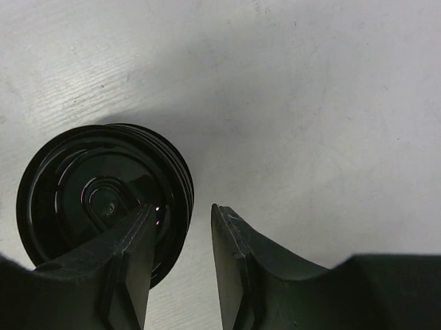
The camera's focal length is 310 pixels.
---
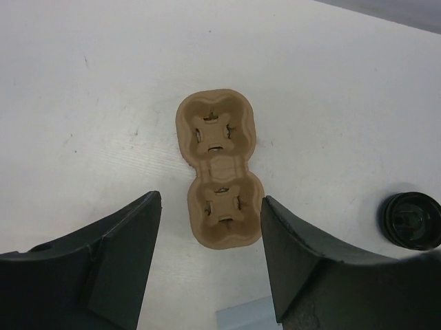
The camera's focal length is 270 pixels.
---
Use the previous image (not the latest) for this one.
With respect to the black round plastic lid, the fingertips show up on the right side of the frame.
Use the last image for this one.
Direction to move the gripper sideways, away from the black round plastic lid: left.
